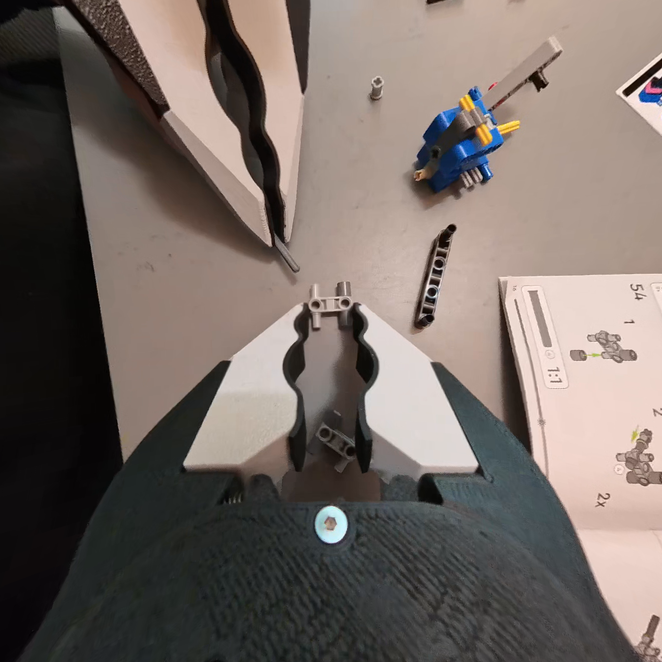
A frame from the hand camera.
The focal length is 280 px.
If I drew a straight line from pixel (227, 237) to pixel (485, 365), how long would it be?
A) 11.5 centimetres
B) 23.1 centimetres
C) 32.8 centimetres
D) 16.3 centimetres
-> D)
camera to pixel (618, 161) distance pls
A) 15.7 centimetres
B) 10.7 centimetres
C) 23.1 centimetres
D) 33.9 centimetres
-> A)
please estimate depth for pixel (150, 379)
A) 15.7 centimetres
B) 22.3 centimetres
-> A)
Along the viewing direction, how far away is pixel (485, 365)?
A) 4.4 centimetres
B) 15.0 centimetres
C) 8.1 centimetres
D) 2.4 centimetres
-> B)
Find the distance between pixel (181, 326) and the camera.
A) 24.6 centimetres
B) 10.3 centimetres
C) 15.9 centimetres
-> C)
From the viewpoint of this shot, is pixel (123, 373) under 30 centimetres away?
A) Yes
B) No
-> A)
